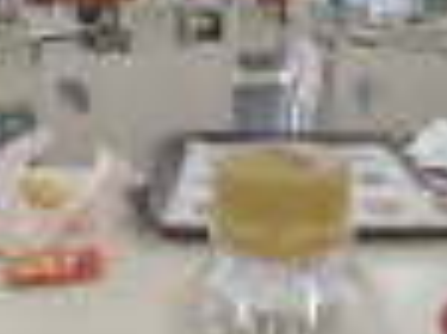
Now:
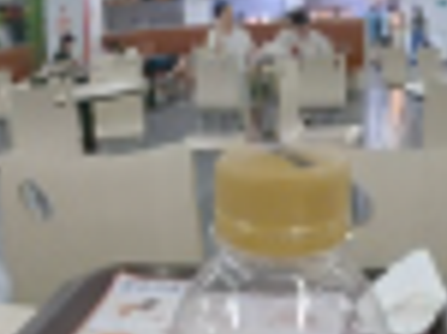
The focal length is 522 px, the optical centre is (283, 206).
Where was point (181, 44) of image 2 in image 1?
out of view
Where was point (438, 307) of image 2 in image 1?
out of view
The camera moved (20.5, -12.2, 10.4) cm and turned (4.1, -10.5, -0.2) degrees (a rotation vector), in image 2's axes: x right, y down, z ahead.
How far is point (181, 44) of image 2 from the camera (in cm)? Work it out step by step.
Same point in image 1: out of view, so can't triangulate
Depth by eye ≈ 674.3 cm
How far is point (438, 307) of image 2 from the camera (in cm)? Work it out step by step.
Same point in image 1: out of view, so can't triangulate
Depth by eye ≈ 48.2 cm
